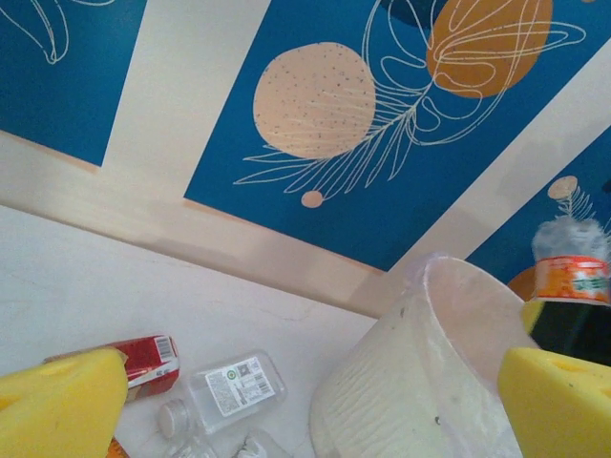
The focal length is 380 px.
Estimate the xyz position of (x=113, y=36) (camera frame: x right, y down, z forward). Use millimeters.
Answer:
(-231, -230, 446)

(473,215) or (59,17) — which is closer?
(59,17)

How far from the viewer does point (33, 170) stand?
545 millimetres

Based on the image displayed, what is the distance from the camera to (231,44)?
46.3cm

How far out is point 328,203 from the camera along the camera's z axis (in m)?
0.634

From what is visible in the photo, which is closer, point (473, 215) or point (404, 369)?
point (404, 369)

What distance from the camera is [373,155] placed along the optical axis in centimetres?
58.2

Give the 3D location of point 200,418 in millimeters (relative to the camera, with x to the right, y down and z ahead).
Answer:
(-127, 227, 446)

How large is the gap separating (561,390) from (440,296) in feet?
1.717

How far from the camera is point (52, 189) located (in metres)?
0.568

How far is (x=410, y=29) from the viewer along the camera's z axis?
1.540 ft

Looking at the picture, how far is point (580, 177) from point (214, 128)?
62.1 centimetres

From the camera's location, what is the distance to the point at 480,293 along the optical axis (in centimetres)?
57.0

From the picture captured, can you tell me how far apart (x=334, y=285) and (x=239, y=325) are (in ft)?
0.731

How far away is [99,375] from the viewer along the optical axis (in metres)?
0.083

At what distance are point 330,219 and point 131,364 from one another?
376mm

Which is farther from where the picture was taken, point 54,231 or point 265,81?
point 54,231
